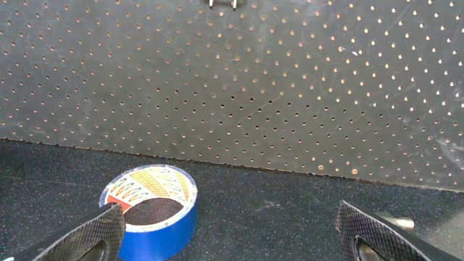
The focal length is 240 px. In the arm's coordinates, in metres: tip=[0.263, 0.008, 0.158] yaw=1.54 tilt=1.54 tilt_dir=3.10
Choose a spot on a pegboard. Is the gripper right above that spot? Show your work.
Pegboard: at (291, 86)
Going straight down, the gripper lands: below the image
Offset right in the image: about 0.079 m
Offset up in the image: about 0.236 m
Image right, in the arm's axes = (cos(yaw), sin(yaw)) = (cos(1.54), sin(1.54)) = (0.031, 1.000)
Image up, in the arm's axes = (-sin(yaw), cos(yaw)) = (-1.000, 0.031)
Move = offset right * image right + offset up * image up = 0.079 * (0.031, 1.000) + 0.236 * (-1.000, 0.031) = (-0.234, 0.086) m
Goal = tip + move = (0.263, 0.008) + (-0.234, 0.086) = (0.029, 0.094) m
Distance to move = sqrt((-0.234)^2 + 0.086^2) = 0.249 m
Lined up (within 0.02 m)? 0.249 >= 0.02, so no
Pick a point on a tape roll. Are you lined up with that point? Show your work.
Tape roll: at (151, 209)
Going straight down, the gripper lands: below the image
Offset right in the image: about -0.081 m
Offset up in the image: about 0.124 m
Image right, in the arm's axes = (cos(yaw), sin(yaw)) = (cos(1.54), sin(1.54)) = (0.031, 1.000)
Image up, in the arm's axes = (-sin(yaw), cos(yaw)) = (-1.000, 0.031)
Move = offset right * image right + offset up * image up = -0.081 * (0.031, 1.000) + 0.124 * (-1.000, 0.031) = (-0.127, -0.077) m
Goal = tip + move = (0.263, 0.008) + (-0.127, -0.077) = (0.136, -0.069) m
Distance to move = sqrt((-0.127)^2 + (-0.077)^2) = 0.149 m
Lined up (within 0.02 m)? 0.149 >= 0.02, so no
